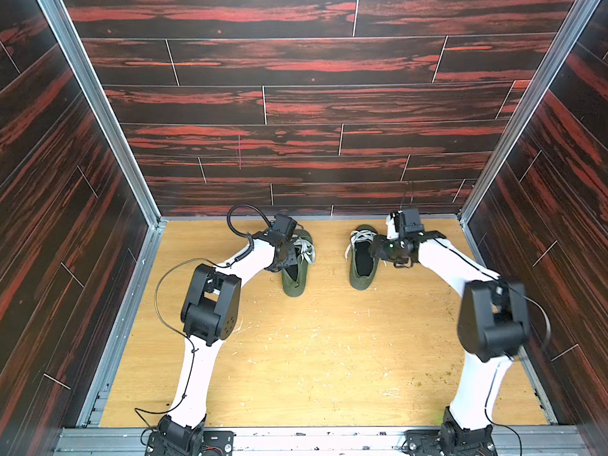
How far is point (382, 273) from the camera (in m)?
1.056
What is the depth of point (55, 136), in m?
0.757
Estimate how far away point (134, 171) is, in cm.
106.3
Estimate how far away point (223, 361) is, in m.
0.891
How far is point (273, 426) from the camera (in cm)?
79.2
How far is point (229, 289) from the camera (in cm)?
59.1
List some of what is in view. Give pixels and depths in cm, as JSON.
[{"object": "front aluminium frame rail", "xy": [263, 455], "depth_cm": 75.2}]
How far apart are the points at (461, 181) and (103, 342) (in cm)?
127.2
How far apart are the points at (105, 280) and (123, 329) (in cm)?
15.7
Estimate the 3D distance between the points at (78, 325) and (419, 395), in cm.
89.9
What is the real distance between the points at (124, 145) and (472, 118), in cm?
105.1
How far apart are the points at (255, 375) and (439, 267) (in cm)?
54.0
